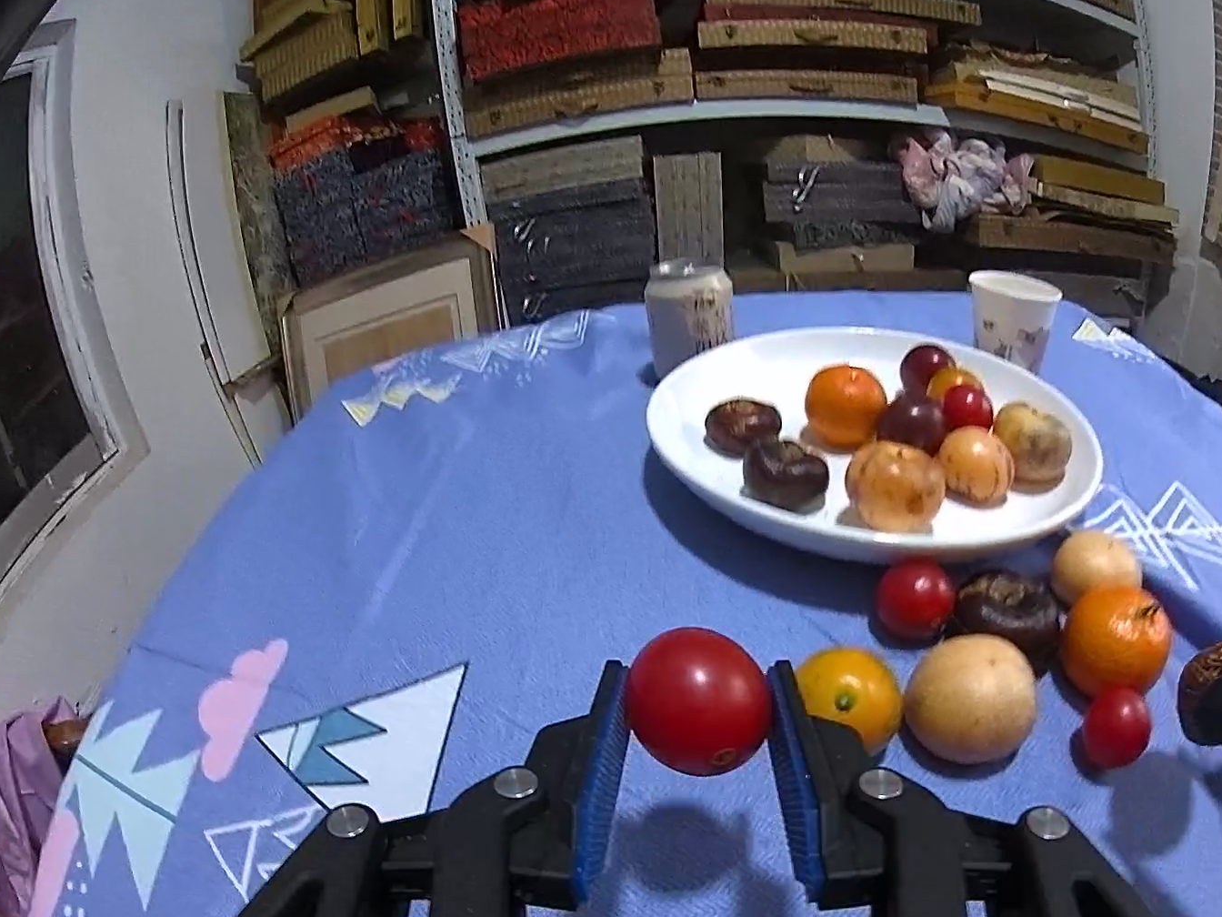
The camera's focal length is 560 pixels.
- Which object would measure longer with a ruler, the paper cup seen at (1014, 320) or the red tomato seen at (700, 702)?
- The paper cup
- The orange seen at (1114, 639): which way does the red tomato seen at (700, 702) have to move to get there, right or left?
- Right
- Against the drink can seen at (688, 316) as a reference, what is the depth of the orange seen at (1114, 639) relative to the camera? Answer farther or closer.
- Closer
